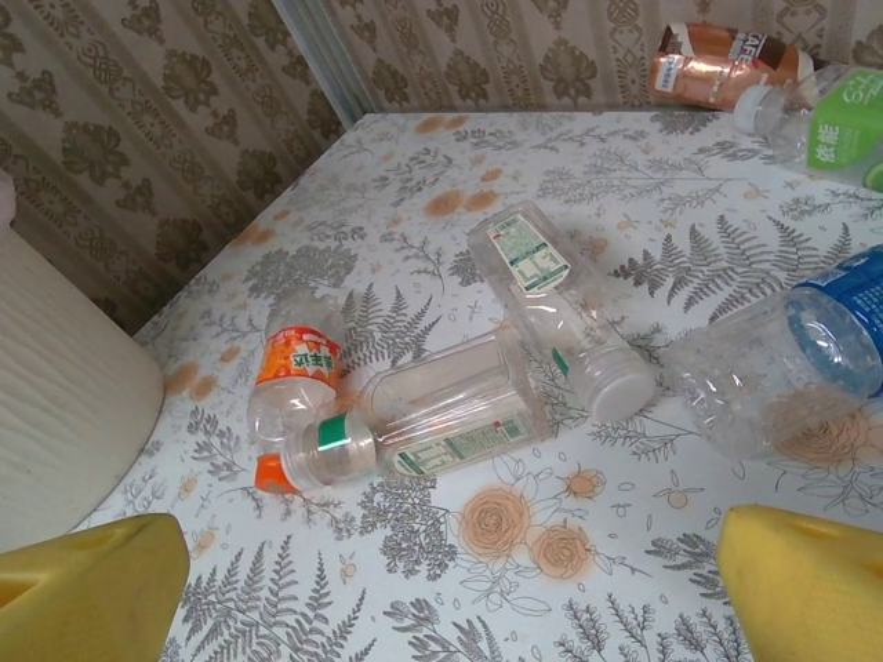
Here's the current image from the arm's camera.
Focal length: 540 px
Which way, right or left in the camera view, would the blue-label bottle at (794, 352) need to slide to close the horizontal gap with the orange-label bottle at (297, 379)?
left

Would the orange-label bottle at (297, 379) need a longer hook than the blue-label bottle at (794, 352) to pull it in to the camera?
yes

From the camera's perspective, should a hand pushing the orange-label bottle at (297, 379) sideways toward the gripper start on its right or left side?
left

